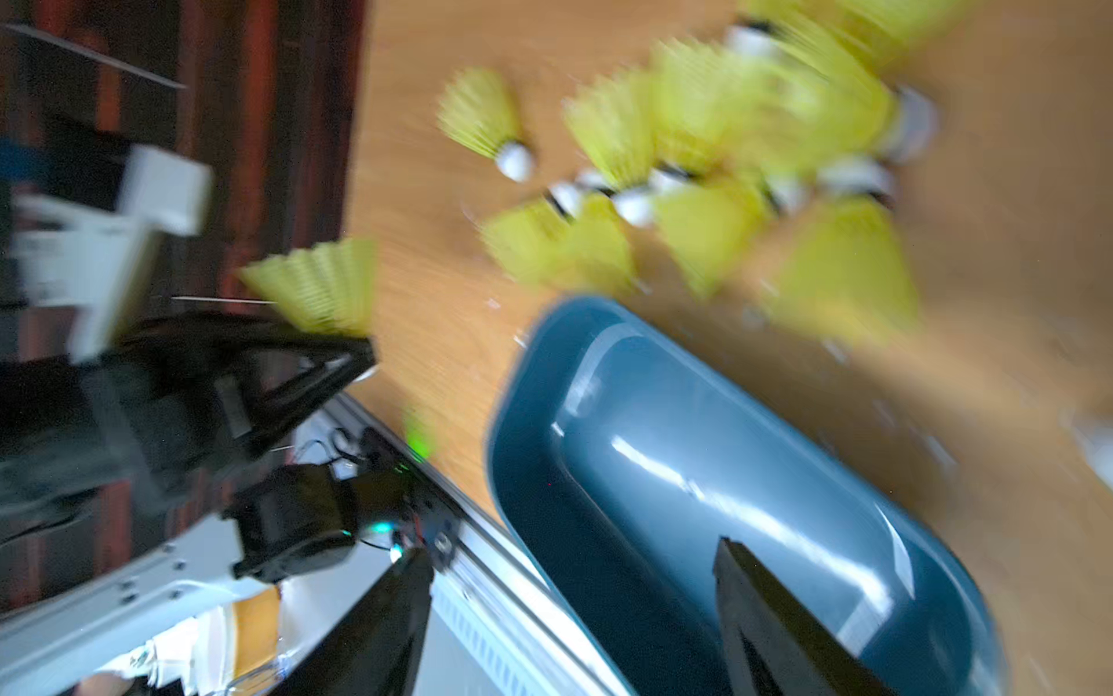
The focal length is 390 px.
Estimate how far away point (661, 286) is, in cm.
26.5
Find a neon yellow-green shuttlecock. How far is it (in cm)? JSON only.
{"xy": [844, 293], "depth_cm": 17.3}
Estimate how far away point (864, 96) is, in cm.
16.9
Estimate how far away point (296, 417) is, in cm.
19.0
